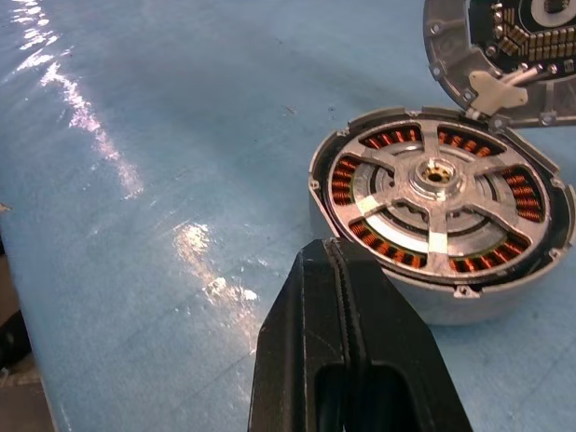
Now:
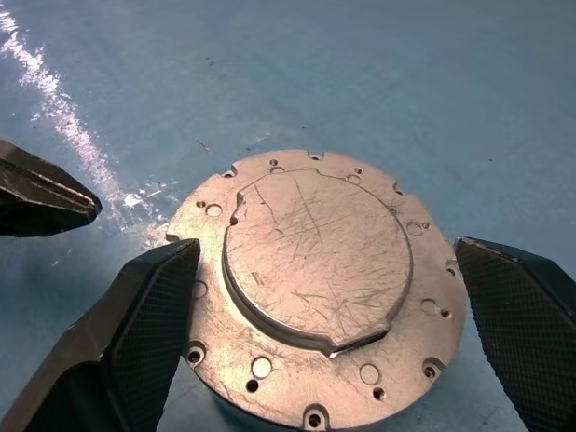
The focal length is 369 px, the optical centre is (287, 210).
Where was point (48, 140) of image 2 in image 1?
[141, 114]
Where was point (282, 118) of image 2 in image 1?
[347, 83]
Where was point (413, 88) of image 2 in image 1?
hidden
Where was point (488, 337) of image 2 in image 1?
on the gripper
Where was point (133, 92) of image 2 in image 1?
[209, 70]
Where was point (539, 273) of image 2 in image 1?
on the gripper
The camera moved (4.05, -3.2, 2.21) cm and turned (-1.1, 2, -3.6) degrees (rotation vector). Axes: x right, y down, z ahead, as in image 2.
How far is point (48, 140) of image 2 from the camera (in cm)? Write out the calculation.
In image 1: (141, 114)
Lens distortion: small
Without the rotation = (141, 114) rotated by (1.1, -2, 3.6) degrees = (132, 95)
Shift in x = 132 - 48 = 84 px
Pixels from centre = 132 - 287 = -155 px
Depth = (focal length * move right - pixels from centre * move ahead) / shift = (369 * 4.05 - (-155) * 2.21) / 84 = (1494.45 - (-342.55)) / 84 = 1837 / 84 = 21.9 cm
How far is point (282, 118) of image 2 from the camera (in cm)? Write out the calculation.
In image 1: (347, 83)
Lens distortion: small
Without the rotation = (347, 83) rotated by (1.1, -2, 3.6) degrees = (342, 79)
Shift in x = 342 - 282 = 60 px
Pixels from centre = 342 - 287 = 55 px
Depth = (focal length * move right - pixels from centre * move ahead) / shift = (369 * 4.05 - 55 * 2.21) / 60 = (1494.45 - 121.55) / 60 = 1372.9 / 60 = 22.9 cm
